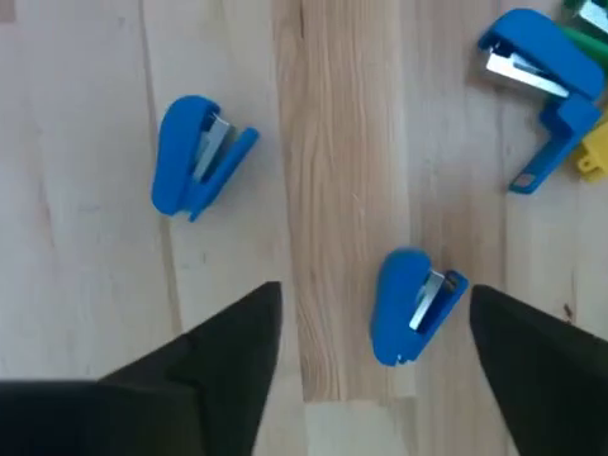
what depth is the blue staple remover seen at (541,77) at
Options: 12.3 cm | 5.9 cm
12.3 cm
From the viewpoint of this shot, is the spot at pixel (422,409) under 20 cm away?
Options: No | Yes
Yes
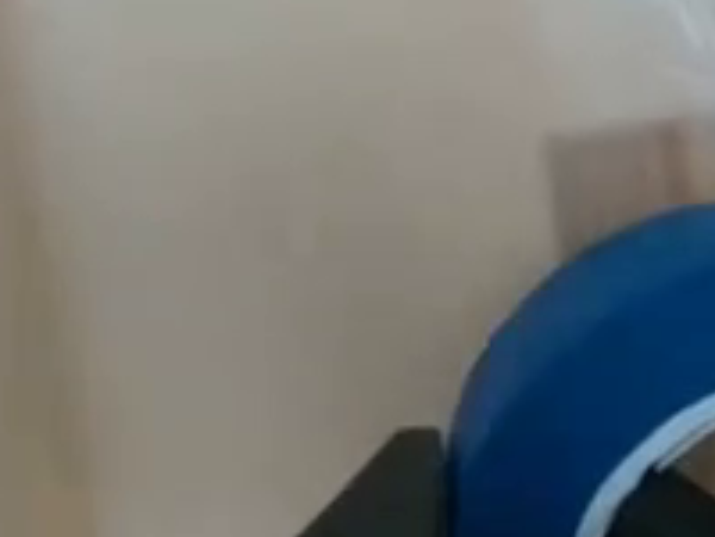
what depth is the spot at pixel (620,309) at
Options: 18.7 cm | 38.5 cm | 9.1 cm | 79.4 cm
9.1 cm
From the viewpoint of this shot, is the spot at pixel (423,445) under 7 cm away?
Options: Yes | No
No
